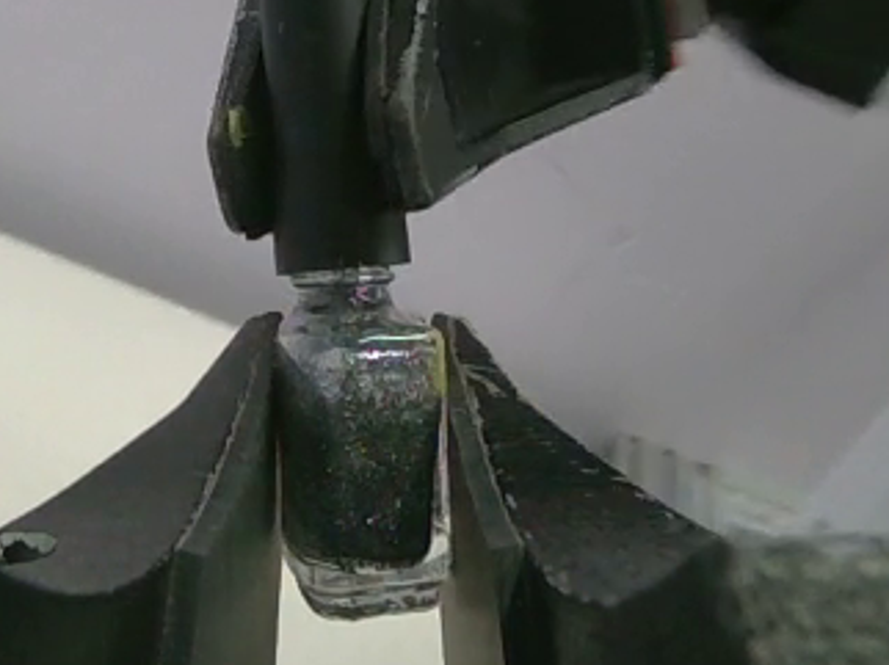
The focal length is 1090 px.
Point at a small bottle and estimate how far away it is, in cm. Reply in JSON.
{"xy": [363, 371], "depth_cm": 12.0}
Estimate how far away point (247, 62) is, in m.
0.136
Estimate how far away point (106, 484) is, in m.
0.091
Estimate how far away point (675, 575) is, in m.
0.040
